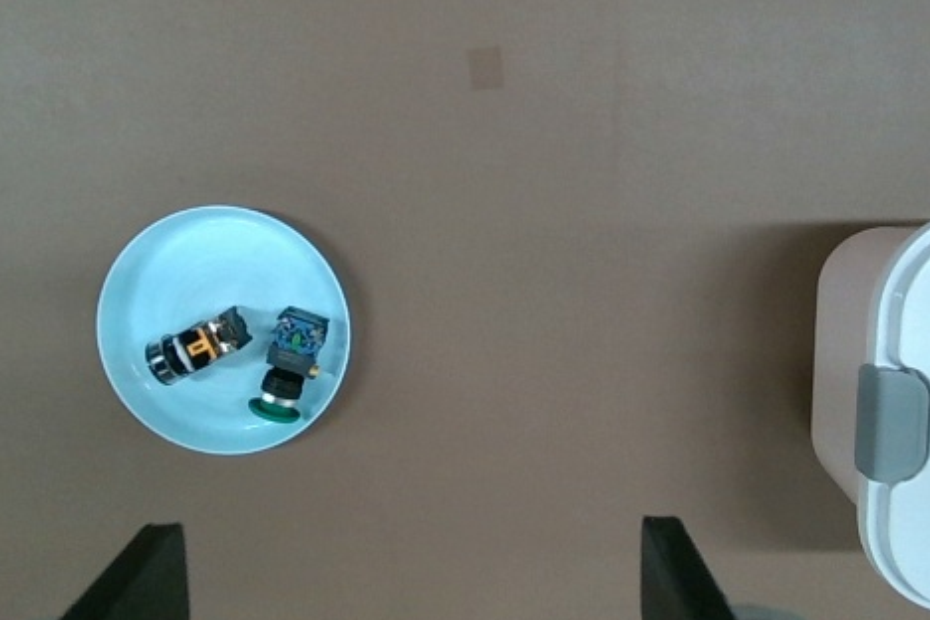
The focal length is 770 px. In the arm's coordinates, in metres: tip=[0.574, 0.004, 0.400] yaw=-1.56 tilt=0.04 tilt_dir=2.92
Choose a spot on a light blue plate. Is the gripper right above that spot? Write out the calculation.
Light blue plate: at (203, 263)
Where the gripper would land: (459, 257)
Offset right in the picture ≈ -0.188 m
Offset up in the picture ≈ 0.000 m
Picture right, in the arm's axes = (cos(yaw), sin(yaw)) = (cos(-1.56), sin(-1.56)) = (0.011, -1.000)
Picture up, in the arm's axes = (-sin(yaw), cos(yaw)) = (1.000, 0.011)
Move = offset right · picture right + offset up · picture up = -0.188 · (0.011, -1.000) + 0.000 · (1.000, 0.011) = (-0.002, 0.188) m
New position = tip + move = (0.574, 0.004) + (-0.002, 0.188) = (0.572, 0.192) m
Distance to move = √((-0.002)² + 0.188²) = 0.188 m
Lined up (within 0.02 m)? 0.188 ≥ 0.02, so no
